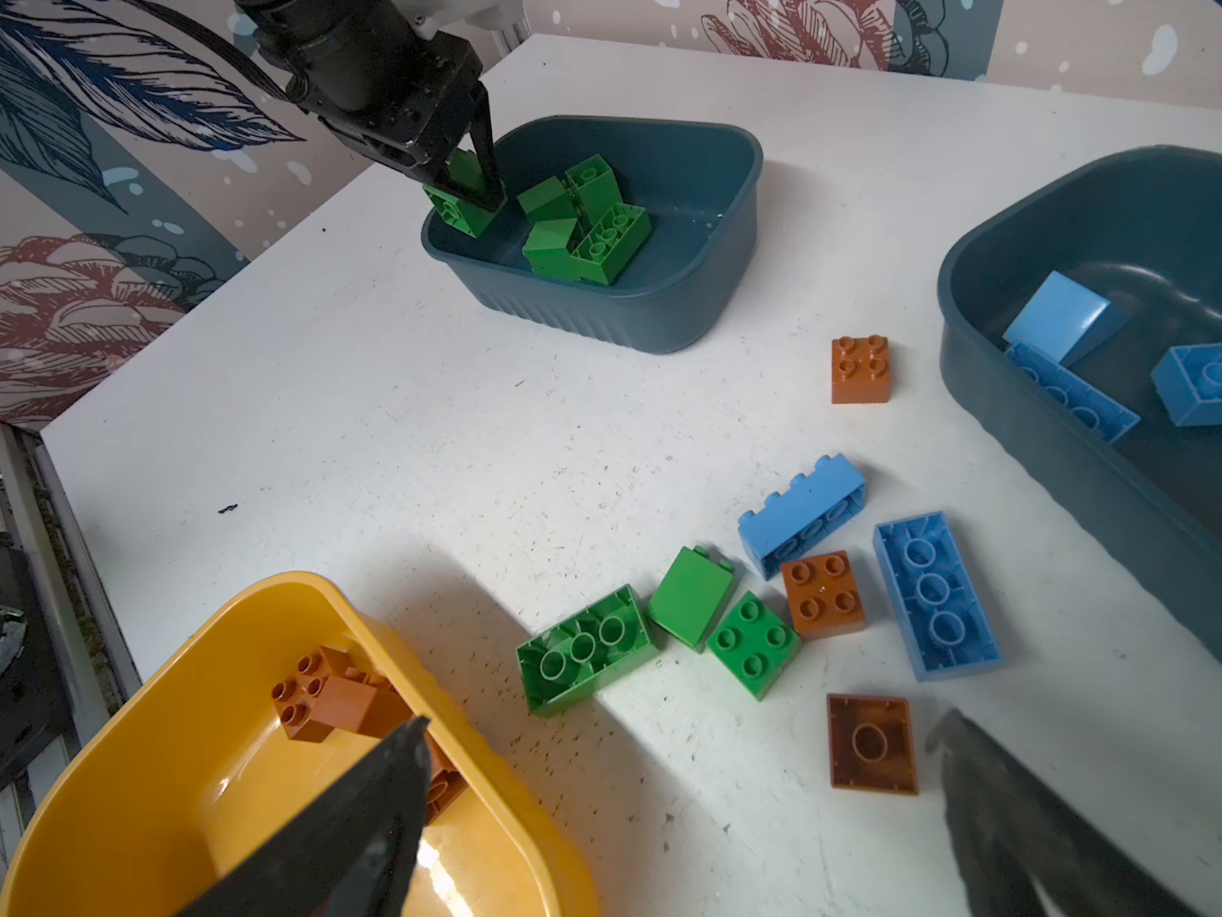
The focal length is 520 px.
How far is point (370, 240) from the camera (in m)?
0.54
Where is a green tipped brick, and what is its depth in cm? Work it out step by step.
Position in the image: (690, 595)
Edge pixels: (664, 577), (721, 611)
Apparent size = √((721 − 664)² + (611 − 577)²) = 66 px
Real size ≈ 3.3 cm
Depth = focal length × real size ÷ apparent size = 520 × 3.3 ÷ 66 = 26.0 cm
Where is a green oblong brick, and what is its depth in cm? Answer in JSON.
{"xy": [586, 652], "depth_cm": 25.8}
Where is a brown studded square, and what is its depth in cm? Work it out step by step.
Position in the image: (826, 595)
Edge pixels: (790, 604), (857, 588)
Apparent size = √((857 − 790)² + (604 − 588)²) = 69 px
Real size ≈ 3.1 cm
Depth = focal length × real size ÷ apparent size = 520 × 3.1 ÷ 69 = 23.4 cm
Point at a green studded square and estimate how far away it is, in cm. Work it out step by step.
Position in the image: (754, 643)
Edge pixels: (731, 671), (778, 617)
Apparent size = √((778 − 731)² + (671 − 617)²) = 72 px
Real size ≈ 3.1 cm
Depth = focal length × real size ÷ apparent size = 520 × 3.1 ÷ 72 = 22.4 cm
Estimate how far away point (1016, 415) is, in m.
0.23
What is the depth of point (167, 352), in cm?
51.5
